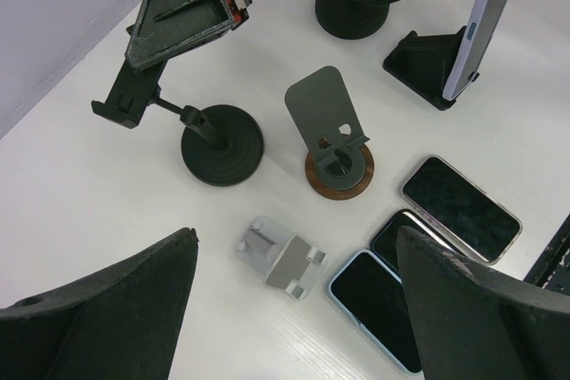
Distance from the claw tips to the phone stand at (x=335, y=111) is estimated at 257 millimetres.
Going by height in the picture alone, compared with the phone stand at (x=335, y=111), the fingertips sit lower.
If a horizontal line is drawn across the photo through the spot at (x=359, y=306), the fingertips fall above it.
